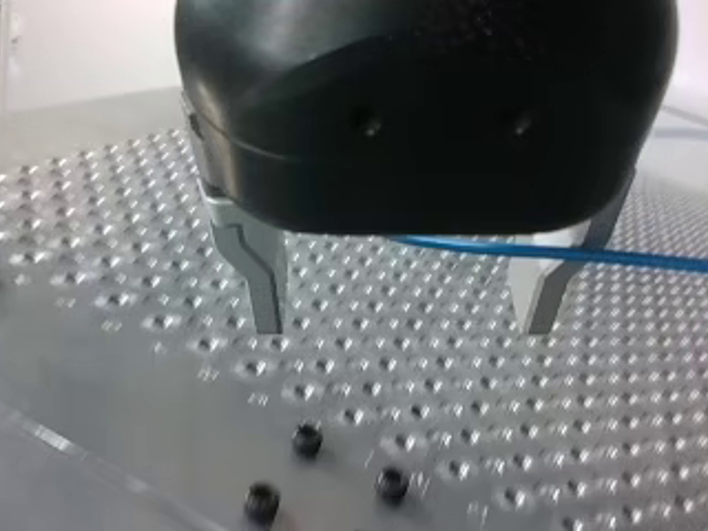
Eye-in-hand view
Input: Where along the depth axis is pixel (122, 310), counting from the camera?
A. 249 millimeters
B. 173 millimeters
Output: A. 249 millimeters
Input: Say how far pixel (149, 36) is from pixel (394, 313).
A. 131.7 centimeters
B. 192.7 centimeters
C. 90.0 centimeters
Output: A. 131.7 centimeters
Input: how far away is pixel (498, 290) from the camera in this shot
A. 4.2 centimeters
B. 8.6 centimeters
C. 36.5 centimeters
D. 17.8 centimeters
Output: C. 36.5 centimeters
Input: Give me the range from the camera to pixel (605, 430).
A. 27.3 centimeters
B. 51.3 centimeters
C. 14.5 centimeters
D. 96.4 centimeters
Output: A. 27.3 centimeters
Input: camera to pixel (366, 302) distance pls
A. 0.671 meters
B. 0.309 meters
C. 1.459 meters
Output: B. 0.309 meters
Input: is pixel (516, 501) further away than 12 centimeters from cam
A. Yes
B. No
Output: A. Yes
